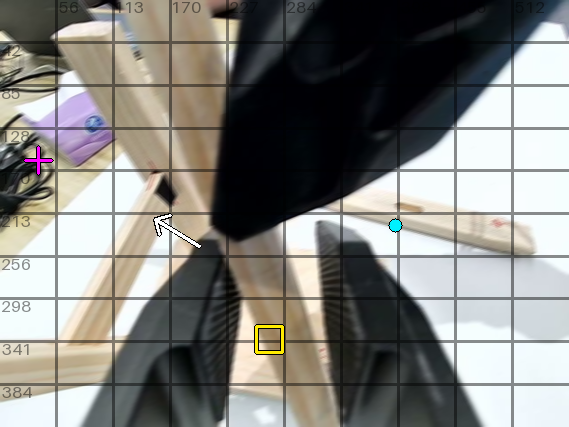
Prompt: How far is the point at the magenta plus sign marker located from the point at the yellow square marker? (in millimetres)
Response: 577

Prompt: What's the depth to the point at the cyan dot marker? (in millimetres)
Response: 345

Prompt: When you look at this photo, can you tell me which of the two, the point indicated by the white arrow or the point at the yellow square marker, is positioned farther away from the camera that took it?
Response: point indicated by the white arrow

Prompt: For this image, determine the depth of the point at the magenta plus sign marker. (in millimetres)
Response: 458

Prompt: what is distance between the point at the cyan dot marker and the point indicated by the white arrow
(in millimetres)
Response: 281

